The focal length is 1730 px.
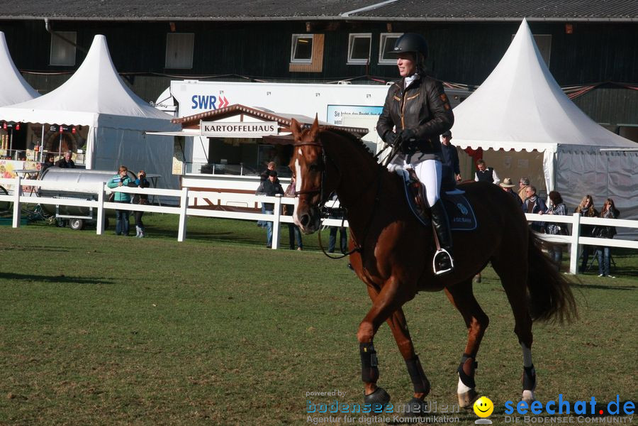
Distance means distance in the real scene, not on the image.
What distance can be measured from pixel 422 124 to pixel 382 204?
114cm

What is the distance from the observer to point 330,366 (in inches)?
627

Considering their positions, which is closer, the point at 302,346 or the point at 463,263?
the point at 463,263

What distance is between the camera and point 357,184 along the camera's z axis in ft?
43.3

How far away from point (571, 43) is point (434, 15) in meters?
5.47

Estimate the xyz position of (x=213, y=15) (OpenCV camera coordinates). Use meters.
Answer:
(-4.47, -8.39, 73.50)

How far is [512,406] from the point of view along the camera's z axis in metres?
13.6

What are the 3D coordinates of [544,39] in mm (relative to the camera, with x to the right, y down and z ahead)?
(8679, -6663, 66500)

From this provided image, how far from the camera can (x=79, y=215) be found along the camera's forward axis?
49687 mm

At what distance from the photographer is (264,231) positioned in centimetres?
5472

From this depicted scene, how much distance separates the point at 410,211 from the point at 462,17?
5238 cm

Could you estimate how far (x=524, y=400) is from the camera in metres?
13.8

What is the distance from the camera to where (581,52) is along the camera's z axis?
64.6 m

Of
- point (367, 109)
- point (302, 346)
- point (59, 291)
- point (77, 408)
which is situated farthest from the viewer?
point (367, 109)

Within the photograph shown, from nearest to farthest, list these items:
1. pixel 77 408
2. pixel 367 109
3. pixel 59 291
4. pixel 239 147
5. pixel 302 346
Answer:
pixel 77 408 < pixel 302 346 < pixel 59 291 < pixel 367 109 < pixel 239 147

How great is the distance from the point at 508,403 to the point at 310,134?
2818 millimetres

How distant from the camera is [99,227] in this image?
154 ft

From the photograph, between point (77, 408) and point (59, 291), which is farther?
point (59, 291)

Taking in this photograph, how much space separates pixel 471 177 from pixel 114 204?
20.1 metres

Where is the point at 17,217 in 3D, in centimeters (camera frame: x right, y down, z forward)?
(-848, 13, 4866)

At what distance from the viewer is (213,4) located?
77187mm

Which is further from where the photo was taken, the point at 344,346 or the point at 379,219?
the point at 344,346

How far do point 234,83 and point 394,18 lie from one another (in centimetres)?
740
